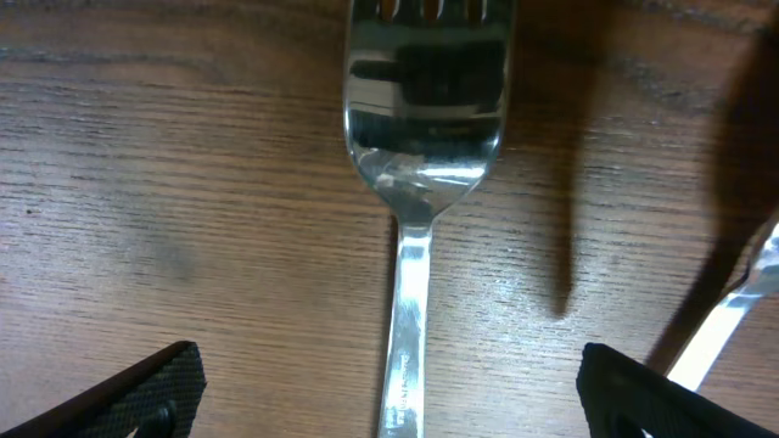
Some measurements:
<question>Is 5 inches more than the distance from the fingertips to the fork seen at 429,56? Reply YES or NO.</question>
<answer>YES</answer>
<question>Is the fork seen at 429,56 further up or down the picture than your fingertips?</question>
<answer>up</answer>
